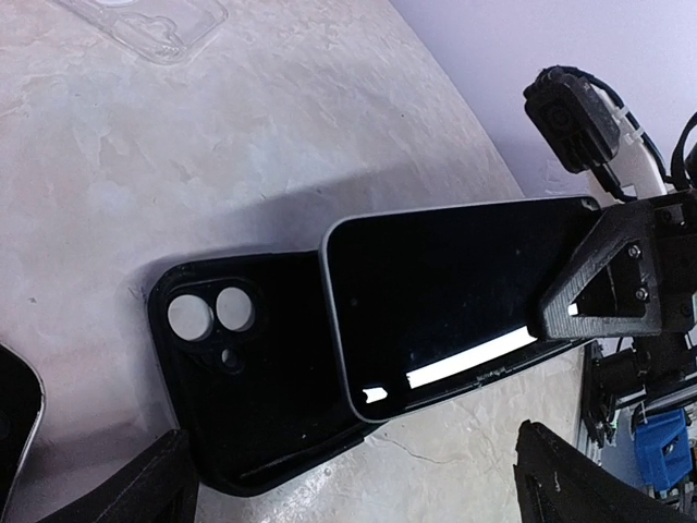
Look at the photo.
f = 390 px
(1) Estimate the distance between the camera and pixel (293, 496). Answer in inches. Just the number.
Solution: 4.6
(2) I'd like to know the distance between the phone case at (234, 376) and pixel (494, 486). Answer in inches. Just the number.
Solution: 7.0
(3) Distance of the phone case at (234, 376) from the lens? Answer in inches. Just the number.
Solution: 4.7
(4) Checking: how far is pixel (218, 483) from pixel (351, 133)? Answer in inches. Just the number.
Solution: 8.4
(5) Say how much deeper pixel (494, 486) sits than pixel (38, 219). Answer in inches. Just the number.
Solution: 4.1
(6) Report the depth value at pixel (565, 102). Answer in inches. Just the number.
Solution: 6.2
(7) Tell me the distance between pixel (293, 496) and pixel (565, 102). Answer in inches. Just the number.
Solution: 8.2
